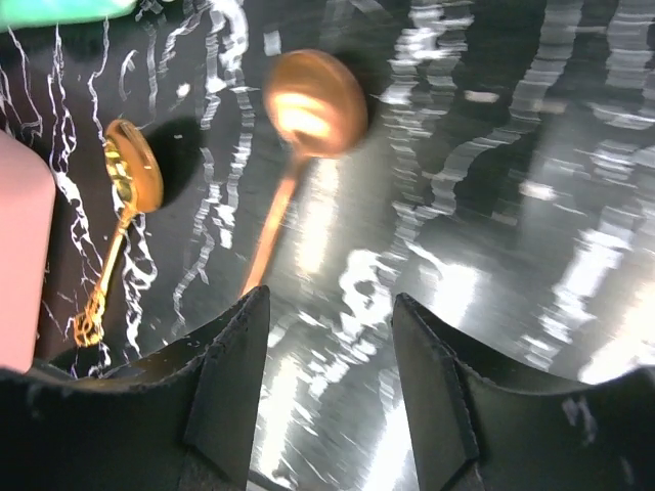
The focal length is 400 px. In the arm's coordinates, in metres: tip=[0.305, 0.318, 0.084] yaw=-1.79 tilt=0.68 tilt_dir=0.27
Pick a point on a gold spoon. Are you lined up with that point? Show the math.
Gold spoon: at (131, 184)
Where the gripper would land, going straight down: (374, 251)
Error right in the picture: about -0.133 m
Error up in the picture: about 0.035 m
Picture right, in the arm's axes = (cos(yaw), sin(yaw)) = (cos(-1.79), sin(-1.79)) = (-0.217, -0.976)
Picture up, in the arm's axes = (-sin(yaw), cos(yaw)) = (0.976, -0.217)
Move = error right * picture right + error up * picture up = -0.133 * (-0.217, -0.976) + 0.035 * (0.976, -0.217) = (0.063, 0.122) m
Target = tip + move = (0.305, 0.318) + (0.063, 0.122) = (0.368, 0.440) m
Length of the move = sqrt(0.063^2 + 0.122^2) = 0.137 m
Lined up (within 0.02 m)? 0.137 >= 0.02, so no
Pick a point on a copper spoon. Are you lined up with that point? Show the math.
Copper spoon: at (311, 108)
Where the gripper would land, going straight down: (374, 251)
Error right in the picture: about -0.023 m
Error up in the picture: about 0.071 m
Picture right, in the arm's axes = (cos(yaw), sin(yaw)) = (cos(-1.79), sin(-1.79)) = (-0.217, -0.976)
Picture up, in the arm's axes = (-sin(yaw), cos(yaw)) = (0.976, -0.217)
Move = error right * picture right + error up * picture up = -0.023 * (-0.217, -0.976) + 0.071 * (0.976, -0.217) = (0.074, 0.007) m
Target = tip + move = (0.305, 0.318) + (0.074, 0.007) = (0.379, 0.325) m
Length of the move = sqrt(0.074^2 + 0.007^2) = 0.074 m
Lined up (within 0.02 m)? 0.074 >= 0.02, so no
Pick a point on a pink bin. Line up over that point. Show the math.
Pink bin: at (20, 267)
Where the gripper would land, going straight down: (374, 251)
Error right in the picture: about -0.240 m
Error up in the picture: about -0.025 m
Picture right, in the arm's axes = (cos(yaw), sin(yaw)) = (cos(-1.79), sin(-1.79)) = (-0.217, -0.976)
Picture up, in the arm's axes = (-sin(yaw), cos(yaw)) = (0.976, -0.217)
Move = error right * picture right + error up * picture up = -0.240 * (-0.217, -0.976) + (-0.025) * (0.976, -0.217) = (0.028, 0.240) m
Target = tip + move = (0.305, 0.318) + (0.028, 0.240) = (0.333, 0.558) m
Length of the move = sqrt(0.028^2 + 0.240^2) = 0.242 m
Lined up before the move (within 0.02 m)? 0.242 >= 0.02, so no
